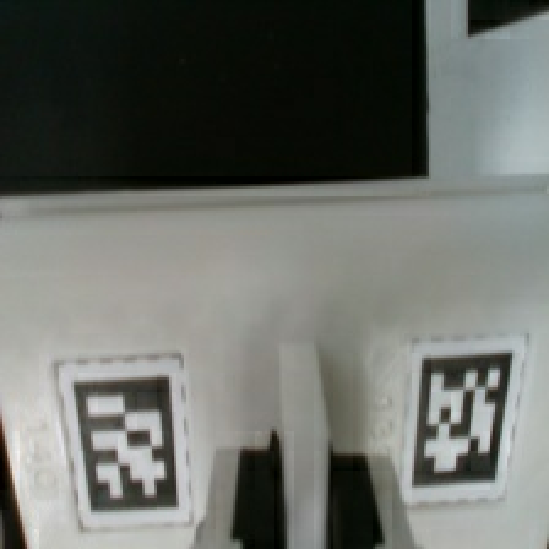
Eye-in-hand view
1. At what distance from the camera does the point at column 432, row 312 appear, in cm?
Around 8.1 centimetres.
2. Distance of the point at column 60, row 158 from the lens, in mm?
Depth: 108 millimetres.
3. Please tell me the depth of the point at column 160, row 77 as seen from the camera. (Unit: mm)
That's 104 millimetres.
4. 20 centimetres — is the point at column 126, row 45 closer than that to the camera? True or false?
True
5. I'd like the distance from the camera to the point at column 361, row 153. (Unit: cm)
The camera is 11.0 centimetres from the point at column 361, row 153.
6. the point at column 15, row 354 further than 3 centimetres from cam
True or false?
True
